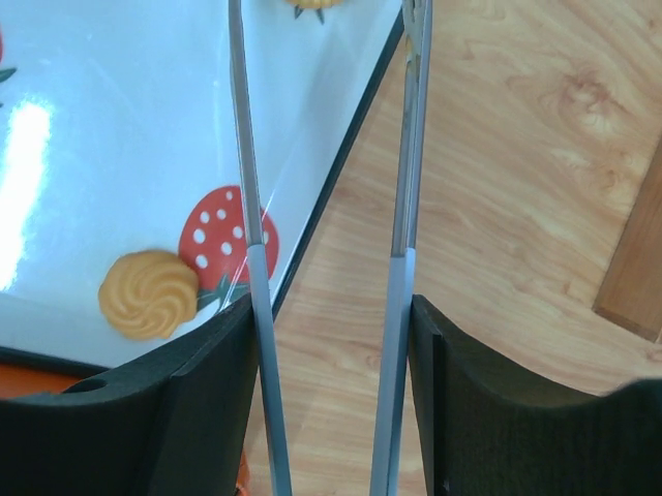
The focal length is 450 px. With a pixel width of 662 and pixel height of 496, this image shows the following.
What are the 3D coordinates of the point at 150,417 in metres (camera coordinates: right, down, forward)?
(-0.026, 0.025, 0.065)

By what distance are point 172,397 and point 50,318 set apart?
15.5 cm

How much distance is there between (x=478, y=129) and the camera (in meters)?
0.239

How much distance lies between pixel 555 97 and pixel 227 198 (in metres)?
0.192

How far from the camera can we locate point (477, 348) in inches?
3.73

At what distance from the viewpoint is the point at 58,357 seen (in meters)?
0.200

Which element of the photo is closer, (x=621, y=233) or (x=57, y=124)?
(x=57, y=124)

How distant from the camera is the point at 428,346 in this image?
0.326 feet

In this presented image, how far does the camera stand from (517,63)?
234 mm

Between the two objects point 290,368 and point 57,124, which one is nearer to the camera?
point 57,124

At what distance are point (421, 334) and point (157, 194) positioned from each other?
137mm

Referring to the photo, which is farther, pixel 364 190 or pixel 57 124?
pixel 364 190

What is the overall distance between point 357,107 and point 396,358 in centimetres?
12.1

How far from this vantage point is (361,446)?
277mm

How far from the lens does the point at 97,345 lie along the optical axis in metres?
0.204

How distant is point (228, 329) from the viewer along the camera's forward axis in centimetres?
11.0

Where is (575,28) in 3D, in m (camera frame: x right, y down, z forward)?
(0.136, -0.122, 0.239)

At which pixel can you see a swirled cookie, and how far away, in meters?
(148,295), 0.201 meters
